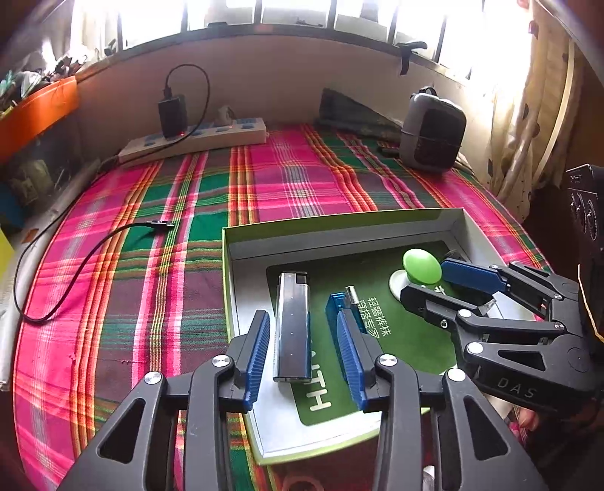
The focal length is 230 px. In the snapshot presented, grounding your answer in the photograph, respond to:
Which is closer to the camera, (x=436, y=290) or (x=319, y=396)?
(x=319, y=396)

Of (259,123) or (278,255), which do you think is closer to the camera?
(278,255)

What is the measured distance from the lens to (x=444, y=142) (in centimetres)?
29.6

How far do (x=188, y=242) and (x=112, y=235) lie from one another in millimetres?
86

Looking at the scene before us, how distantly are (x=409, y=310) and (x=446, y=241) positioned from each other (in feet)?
0.432

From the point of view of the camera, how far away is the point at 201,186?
0.250 m

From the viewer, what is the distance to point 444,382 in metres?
0.063

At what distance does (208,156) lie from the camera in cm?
30.6

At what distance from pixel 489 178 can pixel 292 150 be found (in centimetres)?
51.0

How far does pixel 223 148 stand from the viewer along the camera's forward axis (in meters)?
0.327

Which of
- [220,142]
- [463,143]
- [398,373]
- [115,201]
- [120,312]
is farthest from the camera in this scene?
[463,143]

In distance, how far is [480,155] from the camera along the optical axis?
44.9cm

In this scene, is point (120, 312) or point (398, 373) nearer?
point (398, 373)

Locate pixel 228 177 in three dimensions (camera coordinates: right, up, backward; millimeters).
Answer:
(-89, 97, -263)

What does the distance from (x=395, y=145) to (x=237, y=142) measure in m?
0.302

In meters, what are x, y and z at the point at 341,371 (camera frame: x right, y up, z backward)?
(0.025, -0.072, -0.132)

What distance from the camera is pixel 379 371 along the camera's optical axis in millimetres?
75

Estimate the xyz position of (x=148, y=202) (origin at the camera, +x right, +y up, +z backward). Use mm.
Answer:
(-182, 65, -227)

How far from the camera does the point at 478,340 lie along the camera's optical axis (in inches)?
3.33

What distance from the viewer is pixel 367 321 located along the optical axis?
157mm

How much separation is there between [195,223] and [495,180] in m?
0.658

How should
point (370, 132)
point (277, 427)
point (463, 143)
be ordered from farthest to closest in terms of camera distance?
point (463, 143), point (370, 132), point (277, 427)

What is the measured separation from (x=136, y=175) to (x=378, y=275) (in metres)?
0.352
